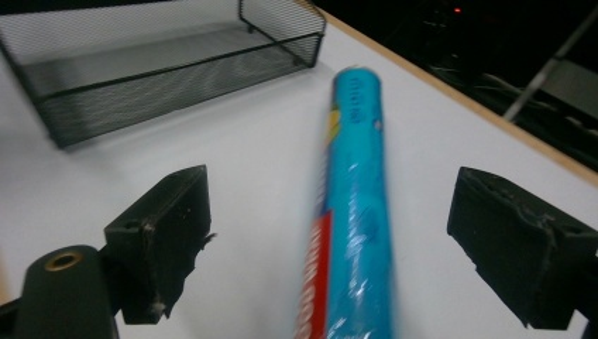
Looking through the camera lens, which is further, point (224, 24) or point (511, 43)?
point (511, 43)

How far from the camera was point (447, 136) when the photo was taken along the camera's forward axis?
1.257 ft

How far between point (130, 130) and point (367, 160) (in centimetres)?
22.5

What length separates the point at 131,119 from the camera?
0.285 m

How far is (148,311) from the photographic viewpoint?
0.067 metres

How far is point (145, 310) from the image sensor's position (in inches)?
2.63

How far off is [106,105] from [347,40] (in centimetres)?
39.1

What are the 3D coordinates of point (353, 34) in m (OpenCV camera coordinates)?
(0.097, -0.238, 0.542)

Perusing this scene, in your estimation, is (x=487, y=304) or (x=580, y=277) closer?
(x=580, y=277)

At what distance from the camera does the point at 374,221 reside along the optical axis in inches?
7.89

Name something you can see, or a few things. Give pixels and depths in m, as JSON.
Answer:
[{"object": "basket", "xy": [161, 58], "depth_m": 0.383}, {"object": "roll", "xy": [351, 212], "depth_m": 0.203}]

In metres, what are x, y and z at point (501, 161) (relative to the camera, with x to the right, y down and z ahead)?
(0.245, -0.009, 0.368)

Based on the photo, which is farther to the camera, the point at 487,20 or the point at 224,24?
the point at 487,20

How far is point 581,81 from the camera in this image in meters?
1.348

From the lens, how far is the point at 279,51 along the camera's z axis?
1.138ft

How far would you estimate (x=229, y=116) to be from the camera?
333 millimetres

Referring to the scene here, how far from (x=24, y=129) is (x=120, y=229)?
0.302 m

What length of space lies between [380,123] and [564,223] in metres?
0.226
